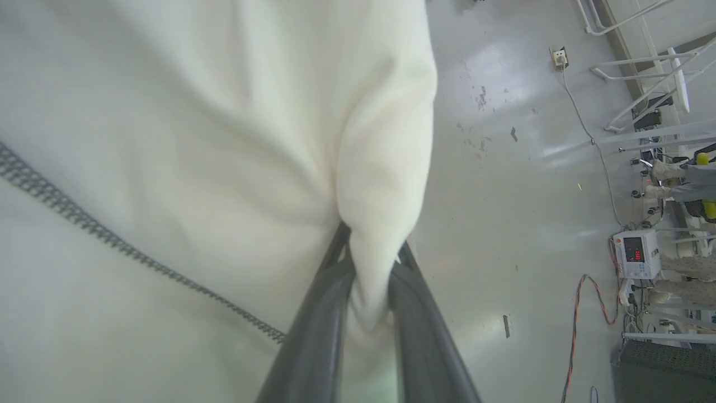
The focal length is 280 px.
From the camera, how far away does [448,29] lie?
36.25 inches

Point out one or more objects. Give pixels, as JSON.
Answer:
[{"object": "garment", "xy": [224, 140]}]

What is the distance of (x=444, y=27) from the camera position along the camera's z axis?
90.8 centimetres
